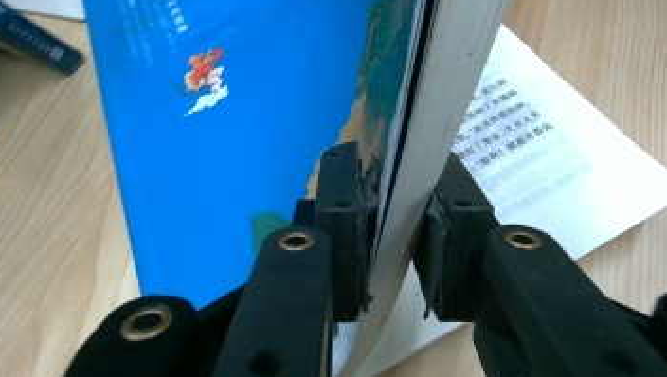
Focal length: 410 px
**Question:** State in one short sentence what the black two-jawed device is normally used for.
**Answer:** It is used for gripping and holding objects.

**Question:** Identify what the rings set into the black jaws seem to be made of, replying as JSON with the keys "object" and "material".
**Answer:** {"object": "rings in the black jaws", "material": "brass-coloured metal"}

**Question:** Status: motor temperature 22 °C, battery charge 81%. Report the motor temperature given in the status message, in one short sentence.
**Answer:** The motor temperature is 22 °C.

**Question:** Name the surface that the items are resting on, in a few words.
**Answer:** A light wood-grain tabletop

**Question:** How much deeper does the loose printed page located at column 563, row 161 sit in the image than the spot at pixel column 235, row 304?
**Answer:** 8.6 centimeters.

